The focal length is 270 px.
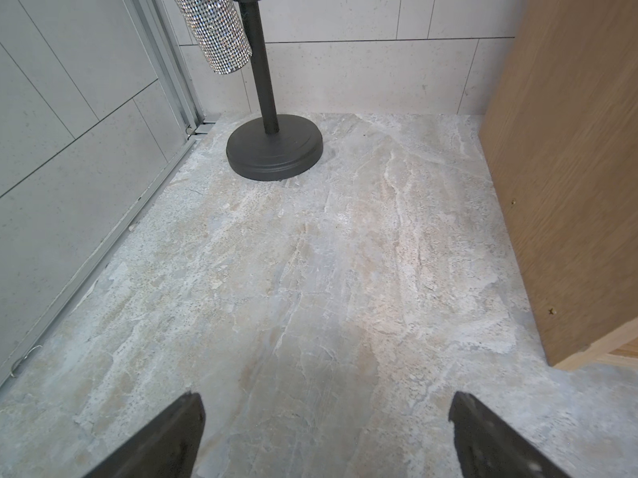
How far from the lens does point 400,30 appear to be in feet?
1.050

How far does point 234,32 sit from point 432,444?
0.293m

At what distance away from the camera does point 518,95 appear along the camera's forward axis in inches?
8.91

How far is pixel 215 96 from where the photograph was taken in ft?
1.351

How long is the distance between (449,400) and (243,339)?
0.131 metres

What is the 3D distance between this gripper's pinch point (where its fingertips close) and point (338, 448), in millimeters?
66

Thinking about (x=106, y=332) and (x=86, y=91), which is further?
(x=86, y=91)

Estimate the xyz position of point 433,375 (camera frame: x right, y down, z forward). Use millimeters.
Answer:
(68, 76, 154)

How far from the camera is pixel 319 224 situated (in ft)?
0.791

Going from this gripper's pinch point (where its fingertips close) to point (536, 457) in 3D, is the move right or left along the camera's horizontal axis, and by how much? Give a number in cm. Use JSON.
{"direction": "right", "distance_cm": 5.0}

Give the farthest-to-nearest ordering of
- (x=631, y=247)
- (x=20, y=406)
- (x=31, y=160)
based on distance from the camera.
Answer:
(x=31, y=160), (x=20, y=406), (x=631, y=247)

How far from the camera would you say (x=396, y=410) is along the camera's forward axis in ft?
0.474

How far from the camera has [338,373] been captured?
160 mm

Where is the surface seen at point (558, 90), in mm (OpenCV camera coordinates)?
(158, -91, 174)

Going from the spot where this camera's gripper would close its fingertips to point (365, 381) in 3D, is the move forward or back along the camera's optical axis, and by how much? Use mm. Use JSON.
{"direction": "forward", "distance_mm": 62}

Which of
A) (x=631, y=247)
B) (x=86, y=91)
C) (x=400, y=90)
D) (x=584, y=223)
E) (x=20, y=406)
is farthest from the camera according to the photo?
(x=400, y=90)

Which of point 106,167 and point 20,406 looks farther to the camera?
point 106,167

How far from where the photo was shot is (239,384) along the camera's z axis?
161 mm

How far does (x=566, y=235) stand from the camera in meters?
0.150

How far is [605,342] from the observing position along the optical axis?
120 mm

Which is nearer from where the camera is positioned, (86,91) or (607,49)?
(607,49)

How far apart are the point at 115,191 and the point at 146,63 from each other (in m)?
0.162

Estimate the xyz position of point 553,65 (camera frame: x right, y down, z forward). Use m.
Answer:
(0.162, -0.112, 0.183)

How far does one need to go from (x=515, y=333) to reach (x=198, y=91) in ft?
1.554

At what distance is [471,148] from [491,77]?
110mm

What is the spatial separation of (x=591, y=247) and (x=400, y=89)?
0.973ft

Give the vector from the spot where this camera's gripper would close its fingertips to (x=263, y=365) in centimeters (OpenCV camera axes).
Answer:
(-3.8, 2.1, 7.4)
